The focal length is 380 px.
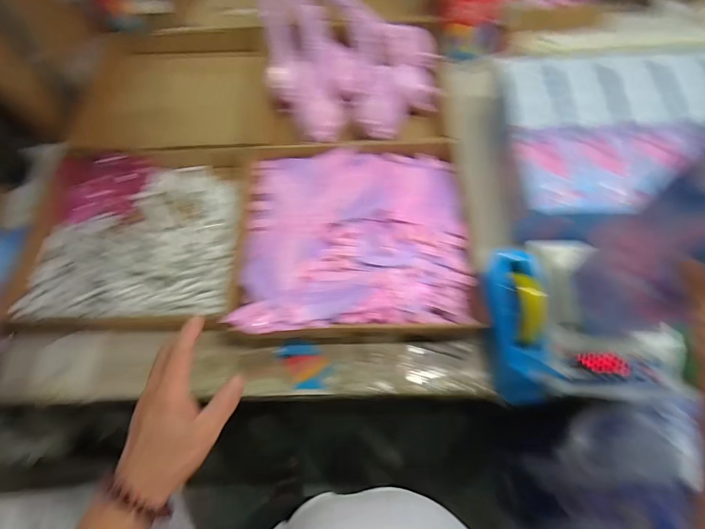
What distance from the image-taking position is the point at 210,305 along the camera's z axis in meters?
0.622

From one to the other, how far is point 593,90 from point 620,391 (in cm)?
50.0

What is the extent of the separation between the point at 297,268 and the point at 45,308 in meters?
0.424

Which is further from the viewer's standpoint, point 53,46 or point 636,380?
point 53,46

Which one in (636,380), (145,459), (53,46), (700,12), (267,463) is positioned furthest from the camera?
(267,463)

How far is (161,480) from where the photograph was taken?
293mm

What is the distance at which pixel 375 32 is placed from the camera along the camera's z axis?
0.794 meters

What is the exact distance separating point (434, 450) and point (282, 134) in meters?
1.035

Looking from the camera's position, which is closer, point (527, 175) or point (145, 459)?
point (145, 459)

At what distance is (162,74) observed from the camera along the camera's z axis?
0.816 m

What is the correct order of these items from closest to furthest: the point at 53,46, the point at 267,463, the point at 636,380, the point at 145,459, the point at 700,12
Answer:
the point at 145,459, the point at 636,380, the point at 53,46, the point at 700,12, the point at 267,463

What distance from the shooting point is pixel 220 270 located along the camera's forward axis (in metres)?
0.651

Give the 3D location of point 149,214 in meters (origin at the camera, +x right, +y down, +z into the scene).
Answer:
(-0.394, -0.097, 0.729)

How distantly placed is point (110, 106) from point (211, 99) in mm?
201

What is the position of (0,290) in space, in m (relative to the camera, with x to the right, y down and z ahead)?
(-0.583, 0.043, 0.620)

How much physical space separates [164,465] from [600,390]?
1.895 ft

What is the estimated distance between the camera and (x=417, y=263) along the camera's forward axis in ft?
2.016

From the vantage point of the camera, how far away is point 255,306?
0.582 metres

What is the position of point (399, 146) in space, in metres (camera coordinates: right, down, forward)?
(0.090, -0.224, 0.727)

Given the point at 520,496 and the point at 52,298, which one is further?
the point at 520,496

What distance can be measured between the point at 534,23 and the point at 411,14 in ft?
0.913

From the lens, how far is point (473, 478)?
3.684 ft

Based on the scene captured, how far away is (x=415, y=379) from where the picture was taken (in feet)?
1.933
